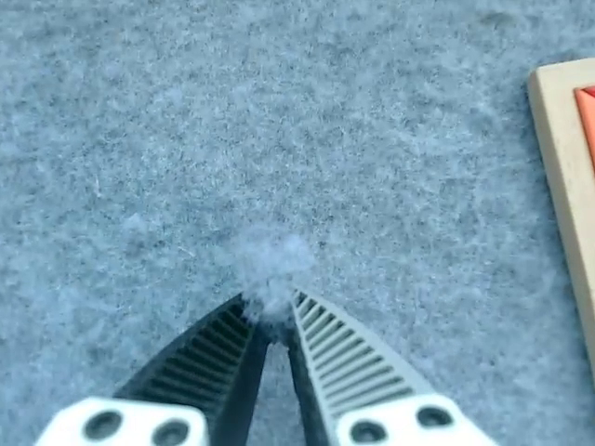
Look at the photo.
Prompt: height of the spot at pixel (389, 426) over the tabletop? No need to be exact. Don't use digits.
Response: six centimetres

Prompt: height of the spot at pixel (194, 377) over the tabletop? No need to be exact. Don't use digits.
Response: five centimetres

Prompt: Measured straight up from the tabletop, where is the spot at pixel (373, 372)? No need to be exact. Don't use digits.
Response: five centimetres

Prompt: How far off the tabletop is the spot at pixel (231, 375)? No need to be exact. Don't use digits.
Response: four centimetres

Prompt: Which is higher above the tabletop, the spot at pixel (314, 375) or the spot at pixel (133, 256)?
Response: the spot at pixel (314, 375)

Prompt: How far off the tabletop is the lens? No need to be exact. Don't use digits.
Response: fourteen centimetres

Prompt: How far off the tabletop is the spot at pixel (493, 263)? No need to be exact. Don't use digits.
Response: zero centimetres

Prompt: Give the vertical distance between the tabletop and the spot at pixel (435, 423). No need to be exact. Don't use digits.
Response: six centimetres

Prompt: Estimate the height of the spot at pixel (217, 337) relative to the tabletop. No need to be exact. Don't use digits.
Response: three centimetres

